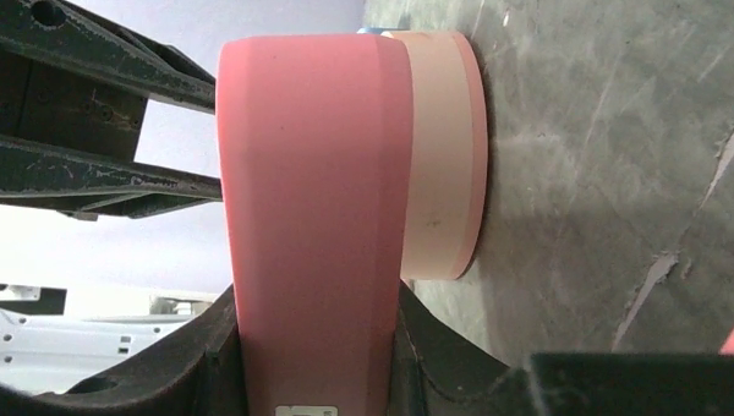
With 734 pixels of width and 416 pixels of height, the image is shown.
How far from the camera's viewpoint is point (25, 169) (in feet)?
0.543

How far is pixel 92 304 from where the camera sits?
891 mm

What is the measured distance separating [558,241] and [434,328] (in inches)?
1.93

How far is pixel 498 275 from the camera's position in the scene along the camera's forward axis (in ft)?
0.559

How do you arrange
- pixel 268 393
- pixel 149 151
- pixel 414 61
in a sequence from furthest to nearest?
1. pixel 149 151
2. pixel 414 61
3. pixel 268 393

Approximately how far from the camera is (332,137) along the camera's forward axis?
0.081 m

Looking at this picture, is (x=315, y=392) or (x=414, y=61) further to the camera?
(x=414, y=61)

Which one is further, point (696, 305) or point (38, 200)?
point (38, 200)

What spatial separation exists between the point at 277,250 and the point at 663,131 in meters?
0.070

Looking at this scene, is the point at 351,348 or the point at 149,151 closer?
the point at 351,348

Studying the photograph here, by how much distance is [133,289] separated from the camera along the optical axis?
841 millimetres

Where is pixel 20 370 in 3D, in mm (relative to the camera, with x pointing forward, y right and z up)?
(411, -279, -130)

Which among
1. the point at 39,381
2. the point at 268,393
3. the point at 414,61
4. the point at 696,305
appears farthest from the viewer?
the point at 39,381

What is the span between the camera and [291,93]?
81 millimetres

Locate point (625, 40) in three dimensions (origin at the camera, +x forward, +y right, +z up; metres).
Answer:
(0.106, 0.051, 0.033)

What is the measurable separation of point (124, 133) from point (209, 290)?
2.204 ft

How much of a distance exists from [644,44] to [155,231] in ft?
2.518

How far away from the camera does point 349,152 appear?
8.2 centimetres

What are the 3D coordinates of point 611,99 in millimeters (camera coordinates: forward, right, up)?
(111, 50, 22)

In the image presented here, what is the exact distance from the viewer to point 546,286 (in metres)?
0.138

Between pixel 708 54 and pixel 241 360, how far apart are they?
0.317ft

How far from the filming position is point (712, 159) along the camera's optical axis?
8.3 centimetres

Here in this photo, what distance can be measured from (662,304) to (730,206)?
0.073 ft
